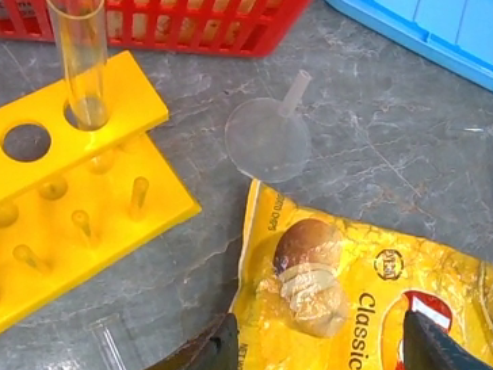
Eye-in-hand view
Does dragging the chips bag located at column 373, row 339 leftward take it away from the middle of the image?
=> No
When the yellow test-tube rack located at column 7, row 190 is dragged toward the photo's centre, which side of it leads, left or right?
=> Right
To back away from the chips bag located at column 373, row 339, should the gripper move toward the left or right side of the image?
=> Left
